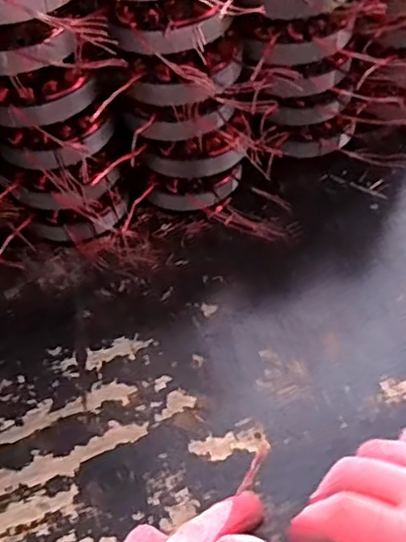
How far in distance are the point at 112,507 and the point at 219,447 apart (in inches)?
2.76

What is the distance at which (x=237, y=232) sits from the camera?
18.37 inches

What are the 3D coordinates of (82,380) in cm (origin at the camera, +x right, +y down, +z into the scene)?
(-7.8, 7.0, 39.4)

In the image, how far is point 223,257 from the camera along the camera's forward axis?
453 millimetres

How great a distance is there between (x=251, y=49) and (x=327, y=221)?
14.1 cm

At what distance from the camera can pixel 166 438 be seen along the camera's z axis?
371mm

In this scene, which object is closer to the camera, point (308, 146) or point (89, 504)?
point (89, 504)

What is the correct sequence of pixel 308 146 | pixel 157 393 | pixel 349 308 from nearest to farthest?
pixel 157 393
pixel 349 308
pixel 308 146

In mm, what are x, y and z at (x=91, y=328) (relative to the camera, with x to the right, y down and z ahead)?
(-76, 39, 420)

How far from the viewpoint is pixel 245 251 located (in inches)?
18.02

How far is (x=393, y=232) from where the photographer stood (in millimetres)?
472

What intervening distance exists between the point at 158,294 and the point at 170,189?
0.263 ft

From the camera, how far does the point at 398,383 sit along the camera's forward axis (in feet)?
1.29

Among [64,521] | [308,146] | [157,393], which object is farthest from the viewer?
[308,146]

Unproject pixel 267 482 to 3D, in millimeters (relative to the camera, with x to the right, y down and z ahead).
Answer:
(36, 120, 355)

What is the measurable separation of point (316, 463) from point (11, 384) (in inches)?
7.63

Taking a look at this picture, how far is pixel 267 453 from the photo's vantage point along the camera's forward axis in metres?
0.36

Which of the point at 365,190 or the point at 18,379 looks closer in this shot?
the point at 18,379

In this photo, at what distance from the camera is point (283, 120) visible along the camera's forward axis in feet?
1.55

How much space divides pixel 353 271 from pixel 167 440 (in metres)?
0.18

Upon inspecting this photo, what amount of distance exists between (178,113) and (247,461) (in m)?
0.22

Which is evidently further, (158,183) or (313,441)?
(158,183)

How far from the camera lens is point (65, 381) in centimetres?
39.4
